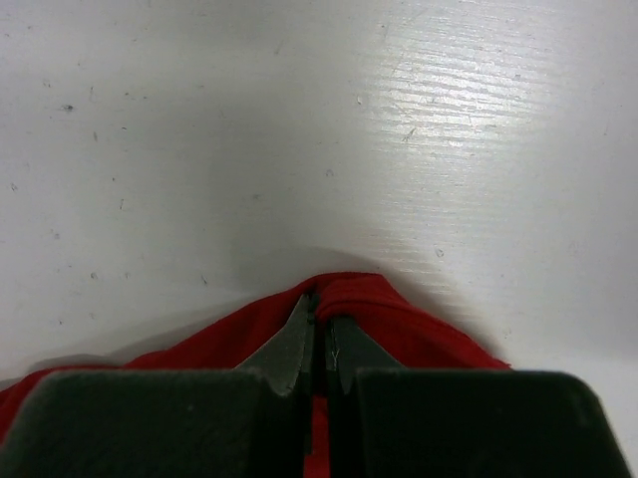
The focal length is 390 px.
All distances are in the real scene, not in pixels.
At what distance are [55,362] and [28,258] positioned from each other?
0.052 m

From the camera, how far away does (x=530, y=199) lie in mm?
137

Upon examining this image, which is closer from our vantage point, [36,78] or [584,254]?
[36,78]

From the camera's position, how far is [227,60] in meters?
0.120

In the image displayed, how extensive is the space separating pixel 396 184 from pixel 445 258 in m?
0.035

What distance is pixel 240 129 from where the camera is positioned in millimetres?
128

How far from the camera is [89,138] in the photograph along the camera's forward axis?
130 millimetres

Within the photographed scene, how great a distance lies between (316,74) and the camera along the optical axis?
0.121m

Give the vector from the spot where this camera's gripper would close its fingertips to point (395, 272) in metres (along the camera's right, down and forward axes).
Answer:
(0.029, -0.012, 0.001)

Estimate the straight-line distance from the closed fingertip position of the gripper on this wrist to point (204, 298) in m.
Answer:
0.046

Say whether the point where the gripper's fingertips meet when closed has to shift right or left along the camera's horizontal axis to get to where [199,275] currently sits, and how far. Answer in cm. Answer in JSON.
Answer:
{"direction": "left", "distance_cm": 4.6}

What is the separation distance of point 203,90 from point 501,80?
0.094 meters

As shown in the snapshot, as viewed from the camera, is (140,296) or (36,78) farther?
(140,296)

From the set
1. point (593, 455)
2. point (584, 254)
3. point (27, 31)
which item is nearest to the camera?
point (593, 455)

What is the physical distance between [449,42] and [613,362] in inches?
5.95

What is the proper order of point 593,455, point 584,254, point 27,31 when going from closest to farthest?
point 593,455, point 27,31, point 584,254

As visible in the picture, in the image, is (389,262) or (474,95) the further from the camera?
(389,262)

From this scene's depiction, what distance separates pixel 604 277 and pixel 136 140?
0.179 metres

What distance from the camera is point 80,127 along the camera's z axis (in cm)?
12.8

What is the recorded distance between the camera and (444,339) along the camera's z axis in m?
0.147

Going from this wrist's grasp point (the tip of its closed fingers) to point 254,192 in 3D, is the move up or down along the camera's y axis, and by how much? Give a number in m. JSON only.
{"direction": "up", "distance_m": 0.040}

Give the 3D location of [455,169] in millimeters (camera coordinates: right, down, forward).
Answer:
(45, -25, 133)

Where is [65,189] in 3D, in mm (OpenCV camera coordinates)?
(-91, -18, 137)

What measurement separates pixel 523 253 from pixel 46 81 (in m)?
0.173

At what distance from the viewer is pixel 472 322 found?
159 millimetres

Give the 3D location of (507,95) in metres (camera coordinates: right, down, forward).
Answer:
(0.059, -0.047, 0.124)

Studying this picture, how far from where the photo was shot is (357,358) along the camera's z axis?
8.6 centimetres
